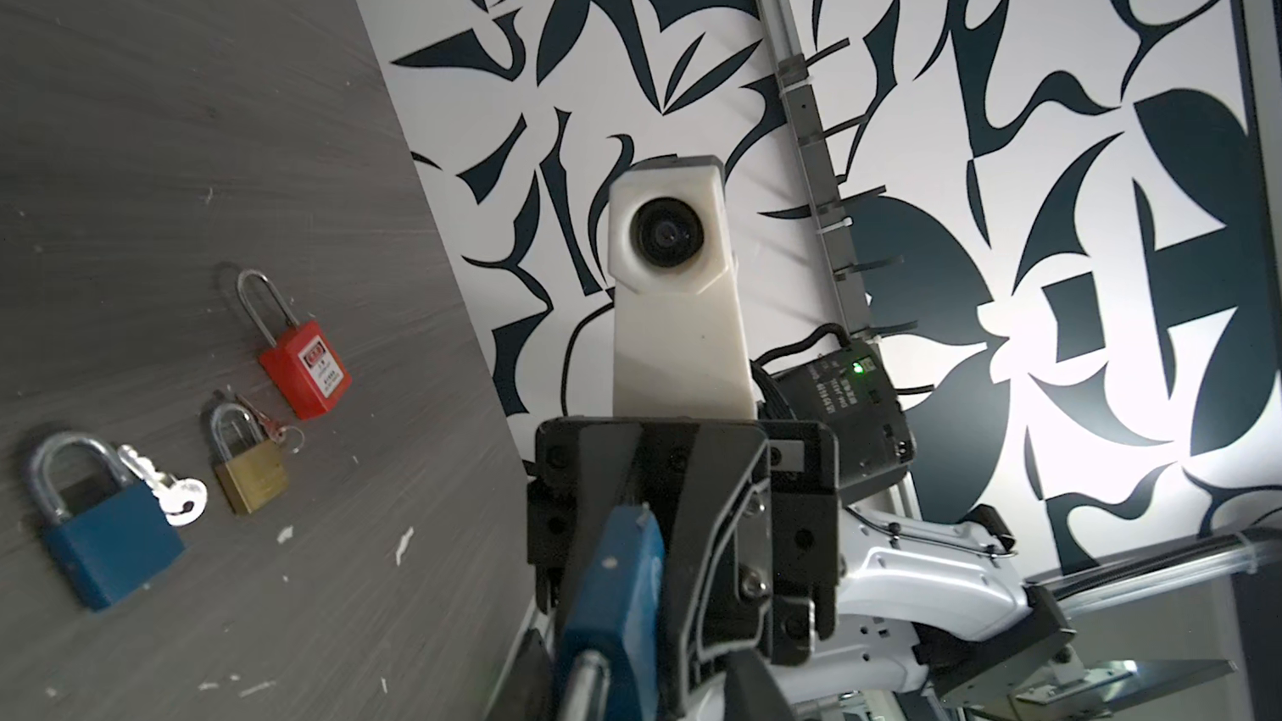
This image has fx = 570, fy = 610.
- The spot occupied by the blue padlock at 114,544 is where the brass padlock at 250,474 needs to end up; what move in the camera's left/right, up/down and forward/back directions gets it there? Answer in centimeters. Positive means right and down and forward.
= -0.2, 1.2, -7.6
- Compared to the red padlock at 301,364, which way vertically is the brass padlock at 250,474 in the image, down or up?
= down
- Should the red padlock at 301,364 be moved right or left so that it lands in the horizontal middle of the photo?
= right
